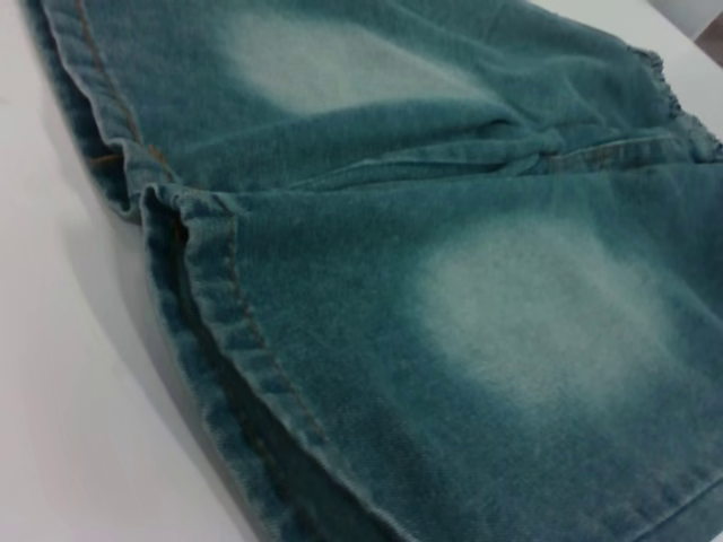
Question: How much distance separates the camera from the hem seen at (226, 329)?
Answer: 21.2 centimeters

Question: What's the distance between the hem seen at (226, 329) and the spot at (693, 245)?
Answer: 29.4 centimeters

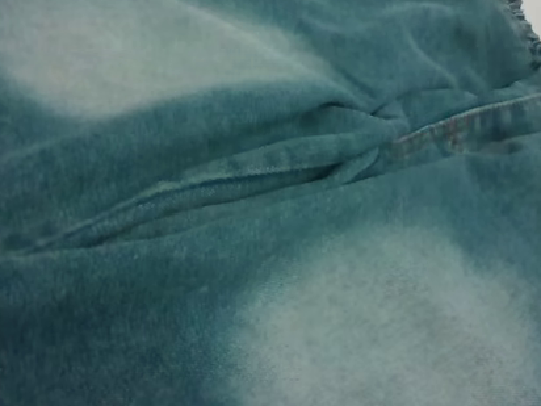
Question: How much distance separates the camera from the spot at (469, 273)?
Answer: 33.0 centimeters

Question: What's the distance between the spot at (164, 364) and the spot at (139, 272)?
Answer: 2.7 centimeters

